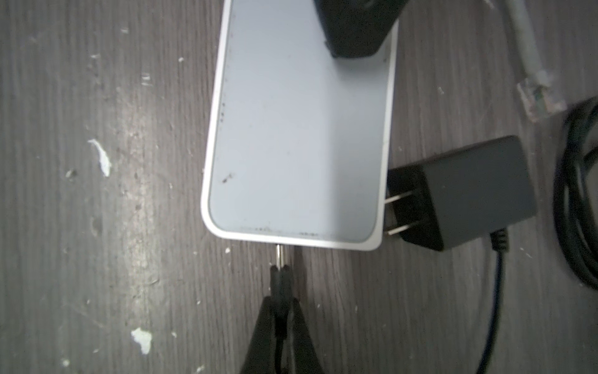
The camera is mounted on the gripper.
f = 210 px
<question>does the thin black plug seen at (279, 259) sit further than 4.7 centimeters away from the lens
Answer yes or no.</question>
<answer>Yes</answer>
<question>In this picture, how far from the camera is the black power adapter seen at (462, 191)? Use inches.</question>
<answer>About 3.4 inches</answer>
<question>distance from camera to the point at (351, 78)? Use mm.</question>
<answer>About 86 millimeters</answer>
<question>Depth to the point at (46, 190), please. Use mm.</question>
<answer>About 88 millimeters</answer>
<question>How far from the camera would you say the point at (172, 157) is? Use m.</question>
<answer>About 0.095 meters</answer>
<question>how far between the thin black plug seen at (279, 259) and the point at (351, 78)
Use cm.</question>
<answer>About 7.8 centimeters</answer>
